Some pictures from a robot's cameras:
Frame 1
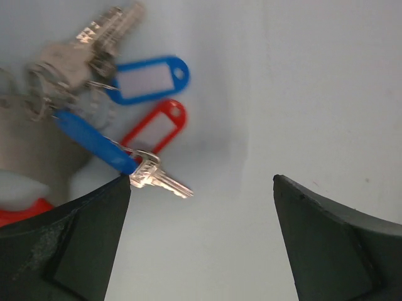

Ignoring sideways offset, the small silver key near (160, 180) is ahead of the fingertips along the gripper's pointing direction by 0.7cm.
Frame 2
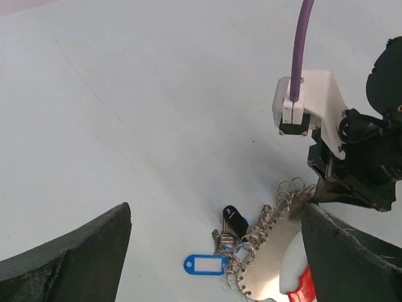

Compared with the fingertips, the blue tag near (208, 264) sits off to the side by 0.9cm left.
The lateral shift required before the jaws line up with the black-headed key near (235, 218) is 2.2cm right.
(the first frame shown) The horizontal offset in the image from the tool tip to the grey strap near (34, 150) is 8.6cm left.
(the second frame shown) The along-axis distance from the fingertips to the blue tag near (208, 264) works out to 6.3cm.
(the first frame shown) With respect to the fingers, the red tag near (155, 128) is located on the left.
